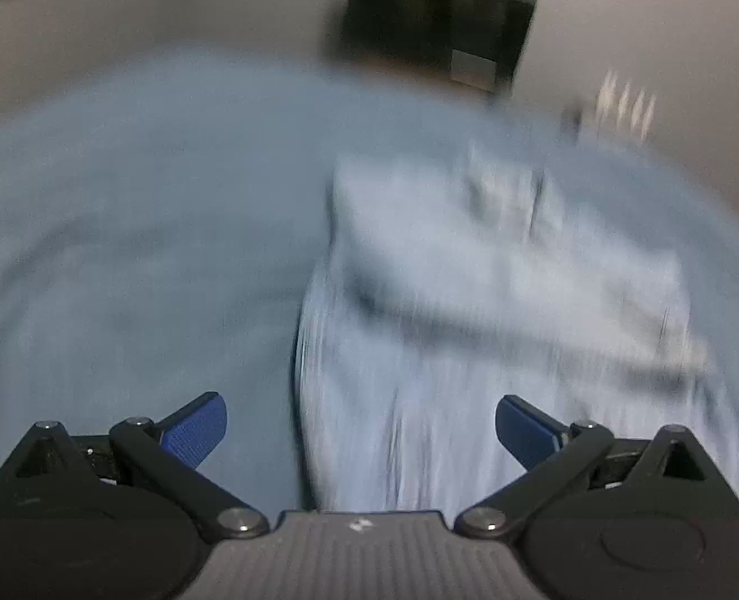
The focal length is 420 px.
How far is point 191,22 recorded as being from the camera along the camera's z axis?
158.7cm

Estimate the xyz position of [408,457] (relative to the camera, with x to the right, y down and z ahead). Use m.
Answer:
(0.025, 0.099, 0.248)

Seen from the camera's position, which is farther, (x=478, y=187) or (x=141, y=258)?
(x=478, y=187)

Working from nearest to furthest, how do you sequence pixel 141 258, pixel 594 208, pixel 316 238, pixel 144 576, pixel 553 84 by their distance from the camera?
1. pixel 144 576
2. pixel 141 258
3. pixel 316 238
4. pixel 594 208
5. pixel 553 84

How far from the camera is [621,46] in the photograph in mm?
1373

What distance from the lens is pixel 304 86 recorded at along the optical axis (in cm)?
78.5

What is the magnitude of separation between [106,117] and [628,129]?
205.3cm

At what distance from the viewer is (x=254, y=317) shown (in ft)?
1.051

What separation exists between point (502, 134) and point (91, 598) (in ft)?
2.986

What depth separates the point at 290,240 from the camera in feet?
1.305

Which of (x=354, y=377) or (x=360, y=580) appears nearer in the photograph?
(x=360, y=580)

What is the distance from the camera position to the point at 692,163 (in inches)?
62.18

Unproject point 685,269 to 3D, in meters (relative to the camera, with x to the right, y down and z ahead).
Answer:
(0.566, -0.054, 0.588)

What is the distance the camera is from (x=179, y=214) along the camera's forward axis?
1.285 feet

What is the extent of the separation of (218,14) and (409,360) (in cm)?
201.9

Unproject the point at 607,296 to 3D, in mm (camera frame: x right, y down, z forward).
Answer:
(303, -3, 469)

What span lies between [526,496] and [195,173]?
49.9 cm

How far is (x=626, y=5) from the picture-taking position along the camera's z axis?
1.244 meters

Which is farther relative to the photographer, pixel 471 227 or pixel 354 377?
pixel 471 227

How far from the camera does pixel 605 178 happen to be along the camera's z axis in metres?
0.768

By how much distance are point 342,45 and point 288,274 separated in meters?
1.559

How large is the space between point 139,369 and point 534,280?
40.9 cm

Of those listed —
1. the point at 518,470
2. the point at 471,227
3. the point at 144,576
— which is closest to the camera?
the point at 144,576
